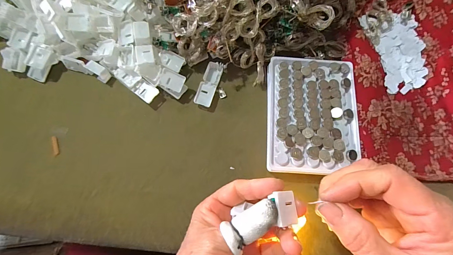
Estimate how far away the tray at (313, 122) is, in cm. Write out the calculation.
Edges: (313, 59), (313, 174)
Actual span: about 12.7 cm
Span in the image = 174 - 59 = 115 px
Focal length: about 240 px
Depth = focal length * actual span / span in the image = 240 * 12.7 / 115 = 26.5 cm
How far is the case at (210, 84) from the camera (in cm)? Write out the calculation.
Edges: (217, 62), (201, 105)
Actual span: about 5.5 cm
Span in the image = sqrt((217 - 201)^2 + (105 - 62)^2) = 46 px
Depth = focal length * actual span / span in the image = 240 * 5.5 / 46 = 28.7 cm
